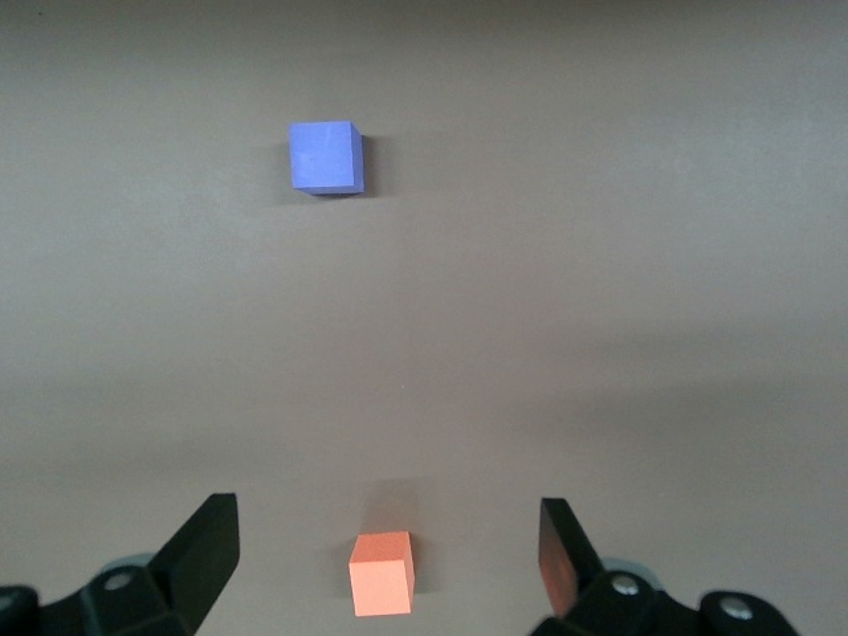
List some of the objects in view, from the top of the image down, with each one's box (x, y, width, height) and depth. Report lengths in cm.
blue cube: [289, 121, 75, 74]; 48.3 cm
orange cube: [348, 531, 67, 85]; 54.3 cm

